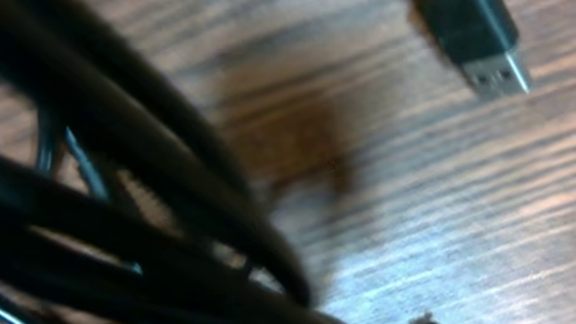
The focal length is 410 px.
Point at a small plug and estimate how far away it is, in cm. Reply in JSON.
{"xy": [471, 24], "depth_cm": 8.5}
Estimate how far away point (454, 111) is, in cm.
10.5
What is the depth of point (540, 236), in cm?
11.9
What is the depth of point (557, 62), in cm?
10.2
